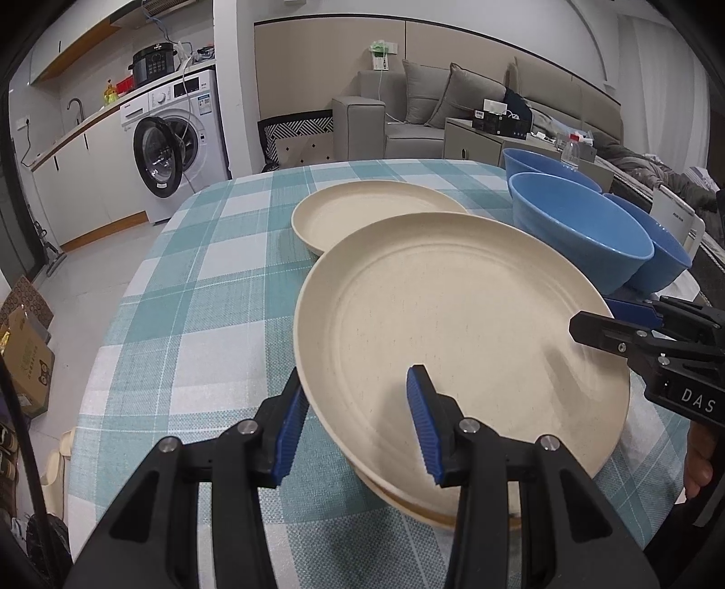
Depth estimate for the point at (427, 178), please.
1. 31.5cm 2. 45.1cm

2

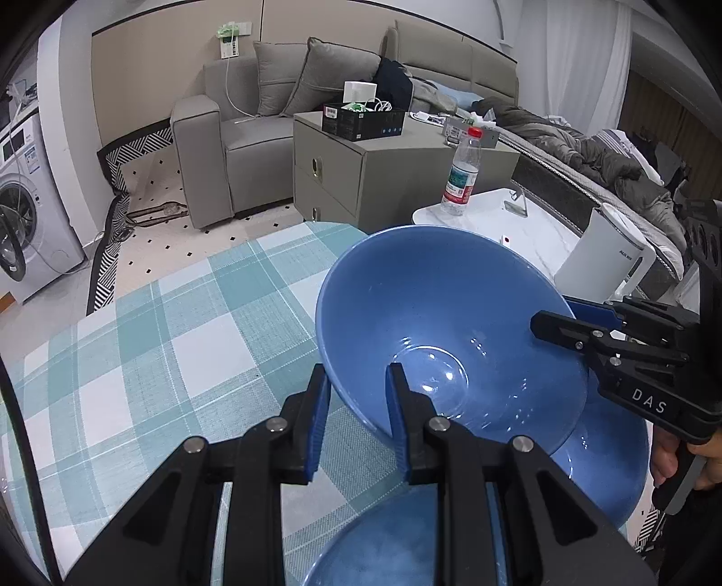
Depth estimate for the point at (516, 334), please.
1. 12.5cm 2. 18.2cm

2

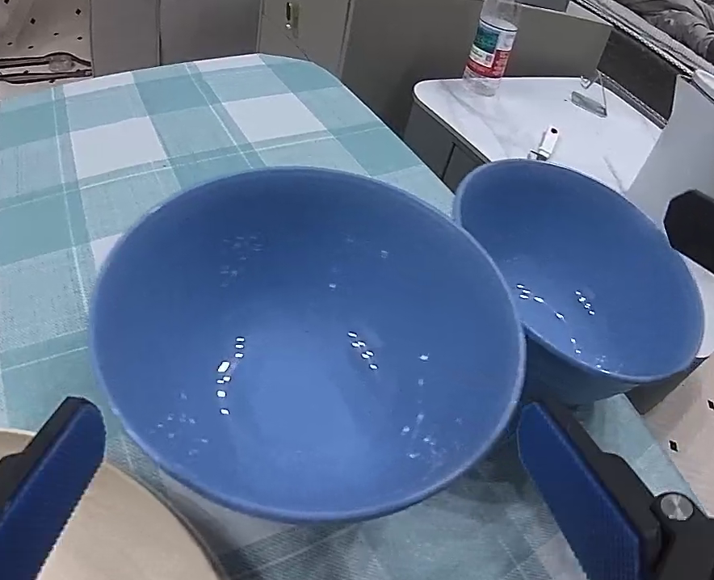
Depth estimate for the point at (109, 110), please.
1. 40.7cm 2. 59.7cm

1

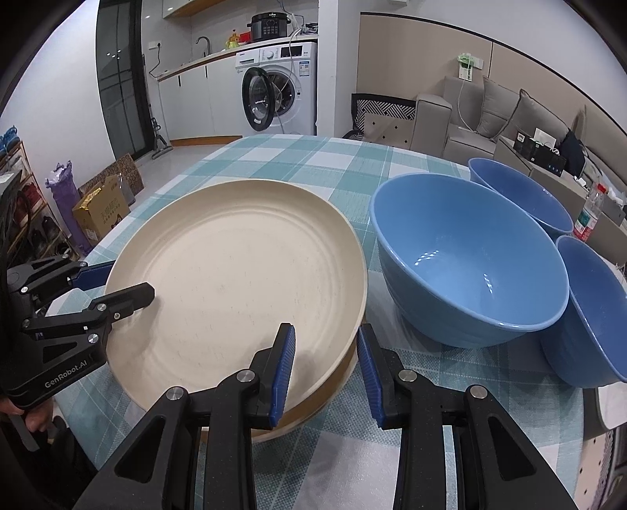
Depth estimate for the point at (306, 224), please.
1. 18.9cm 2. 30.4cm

1

